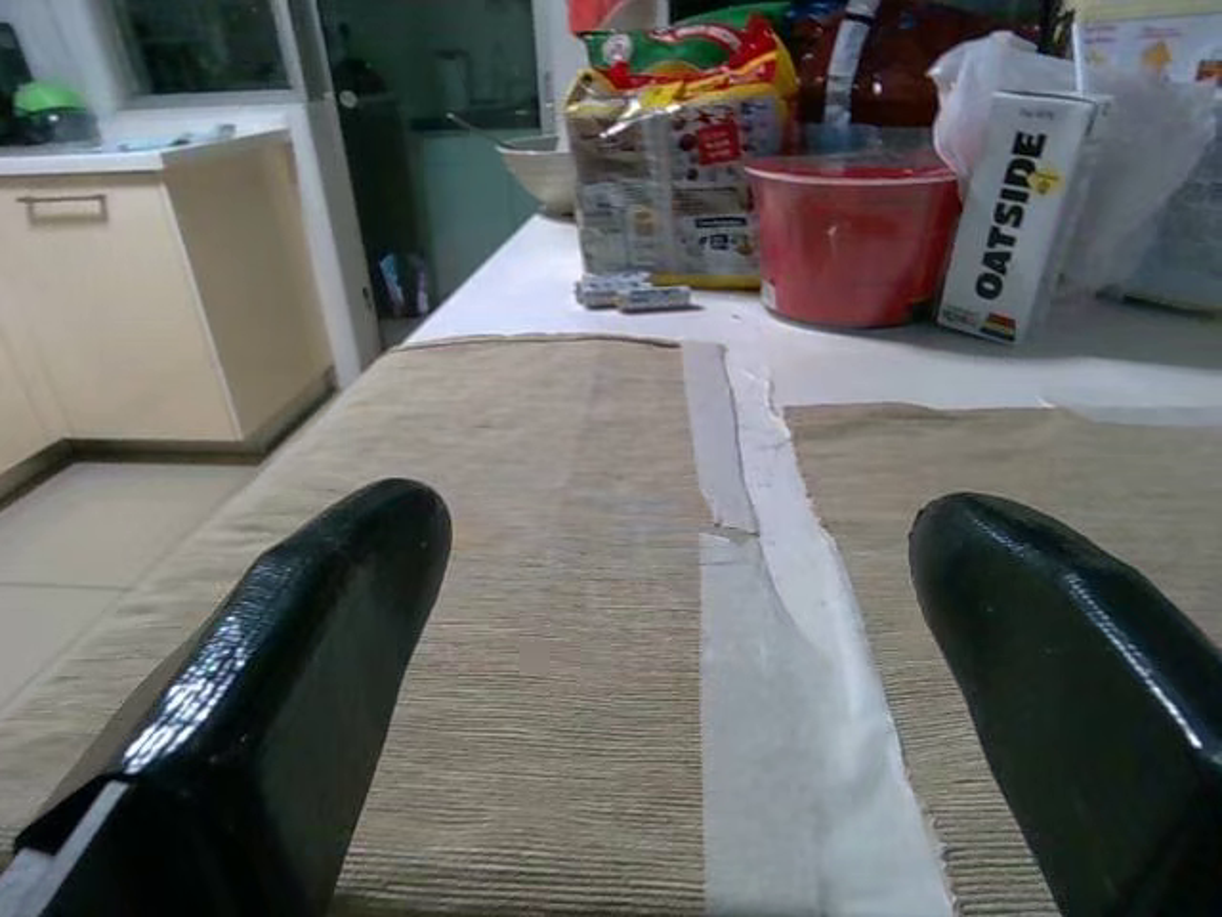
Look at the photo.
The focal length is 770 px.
* **the Oatside carton located at (1028, 180) longest dimension:** 119 millimetres.
* **range to the red cup located at (854, 230):** 407 millimetres.
* **the red cup located at (854, 230) → the Oatside carton located at (1028, 180) length:** 84 millimetres.
